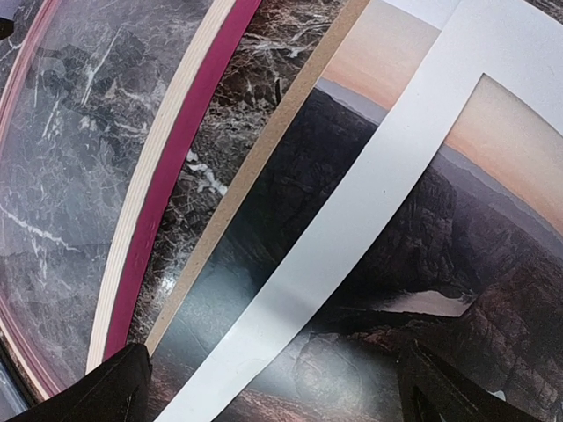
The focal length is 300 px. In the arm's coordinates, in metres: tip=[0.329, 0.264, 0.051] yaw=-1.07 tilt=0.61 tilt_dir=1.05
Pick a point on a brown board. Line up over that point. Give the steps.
Brown board: pixel (255, 167)
Going straight down, the gripper lands at: (301, 334)
Error right in the image ≈ -0.020 m
Error up in the image ≈ 0.075 m
Image right, in the arm's axes = (cos(yaw), sin(yaw)) = (cos(-1.07), sin(-1.07)) = (0.480, -0.877)
Image up, in the arm's axes = (-sin(yaw), cos(yaw)) = (0.877, 0.480)
Move = error right × image right + error up × image up = -0.020 × (0.480, -0.877) + 0.075 × (0.877, 0.480) = (0.056, 0.054) m
Target = tip + move = (0.329, 0.264) + (0.056, 0.054) = (0.385, 0.318) m
Distance to move = √(0.056² + 0.054²) = 0.078 m
Already lined up (within 0.02 m)? 0.078 ≥ 0.02, so no
